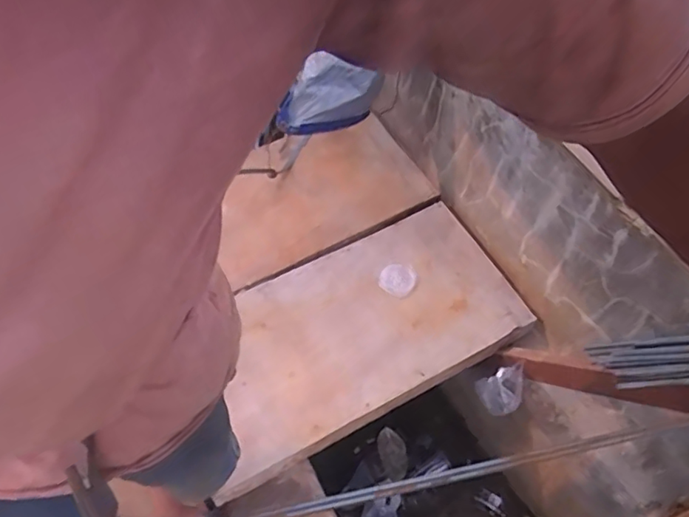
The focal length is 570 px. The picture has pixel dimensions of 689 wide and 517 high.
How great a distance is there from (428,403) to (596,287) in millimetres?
744

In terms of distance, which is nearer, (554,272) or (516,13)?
(516,13)

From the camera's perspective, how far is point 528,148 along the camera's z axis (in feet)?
3.763

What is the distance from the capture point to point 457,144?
1.345 metres

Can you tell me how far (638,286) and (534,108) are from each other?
920 mm

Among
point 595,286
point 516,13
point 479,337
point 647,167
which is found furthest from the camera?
point 479,337

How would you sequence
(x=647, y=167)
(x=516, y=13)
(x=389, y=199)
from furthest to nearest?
1. (x=389, y=199)
2. (x=647, y=167)
3. (x=516, y=13)

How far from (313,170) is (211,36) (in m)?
1.260

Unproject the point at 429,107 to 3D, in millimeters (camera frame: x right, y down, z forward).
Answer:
(209, -374, 1410)

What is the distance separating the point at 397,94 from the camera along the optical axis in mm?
1523

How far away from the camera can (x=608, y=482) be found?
120.5cm

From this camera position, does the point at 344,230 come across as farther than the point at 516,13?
Yes

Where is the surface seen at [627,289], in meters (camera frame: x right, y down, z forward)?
(0.537, 0.058, 1.082)

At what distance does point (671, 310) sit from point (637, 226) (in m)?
0.163

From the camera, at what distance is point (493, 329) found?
4.349 feet

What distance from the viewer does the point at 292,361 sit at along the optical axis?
124.0 centimetres

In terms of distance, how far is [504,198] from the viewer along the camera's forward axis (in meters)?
1.249

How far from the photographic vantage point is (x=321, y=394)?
1.181 meters

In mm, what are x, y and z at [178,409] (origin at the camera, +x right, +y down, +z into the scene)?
(-159, 145, 546)

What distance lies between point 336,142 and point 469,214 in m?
0.381

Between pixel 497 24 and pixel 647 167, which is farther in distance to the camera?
pixel 647 167

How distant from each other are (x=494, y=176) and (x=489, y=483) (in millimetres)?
945

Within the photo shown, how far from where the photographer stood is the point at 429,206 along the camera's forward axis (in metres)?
1.463
